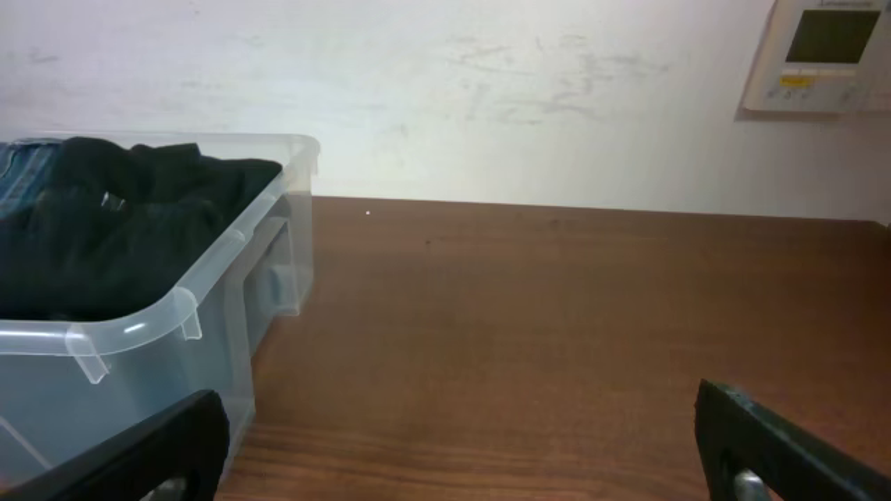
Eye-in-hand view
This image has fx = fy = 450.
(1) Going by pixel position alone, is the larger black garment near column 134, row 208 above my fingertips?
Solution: Yes.
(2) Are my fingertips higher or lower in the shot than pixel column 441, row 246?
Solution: Lower.
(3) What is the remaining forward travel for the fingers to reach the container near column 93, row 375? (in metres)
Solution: 0.071 m.
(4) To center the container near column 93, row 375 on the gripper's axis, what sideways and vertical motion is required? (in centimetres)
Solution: 14.1 cm left, 5.0 cm down.
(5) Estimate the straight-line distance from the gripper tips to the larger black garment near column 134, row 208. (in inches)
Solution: 9.8 in.
